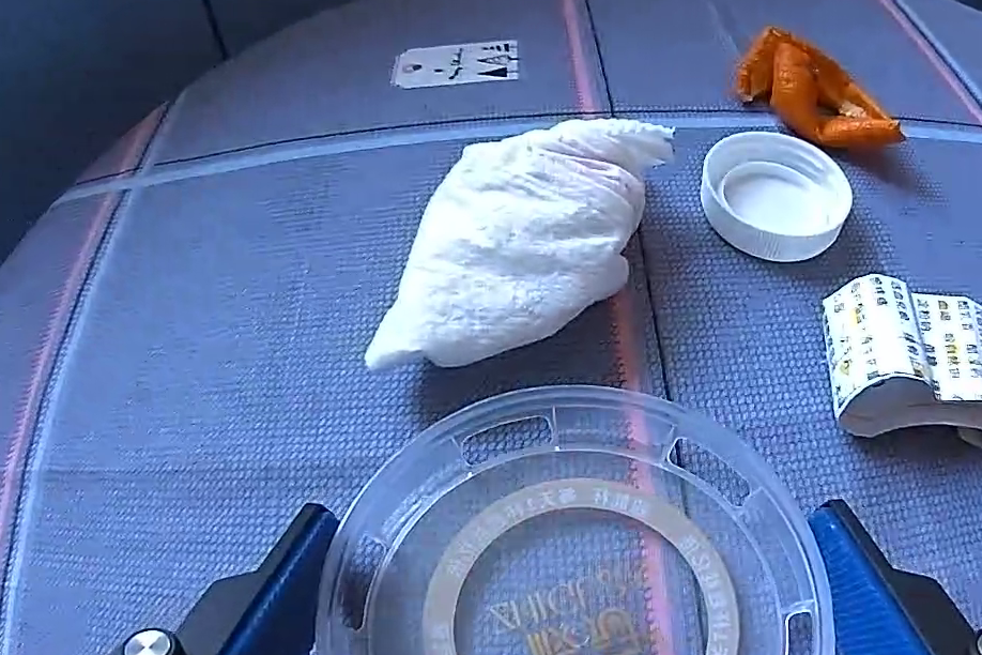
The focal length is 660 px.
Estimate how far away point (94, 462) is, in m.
0.127
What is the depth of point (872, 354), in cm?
12.4
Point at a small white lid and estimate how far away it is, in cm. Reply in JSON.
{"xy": [775, 197], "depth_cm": 16.6}
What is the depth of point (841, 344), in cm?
13.2
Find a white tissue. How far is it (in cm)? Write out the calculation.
Position in the image: (524, 230)
Opposite edges: (426, 210), (618, 290)
Size in pixels = √((618 - 426)² + (290 - 210)²) = 208 px
Physical size ≈ 4.4 cm
Depth = focal length × physical size / size in pixels = 660 × 4.4 / 208 = 14.0 cm
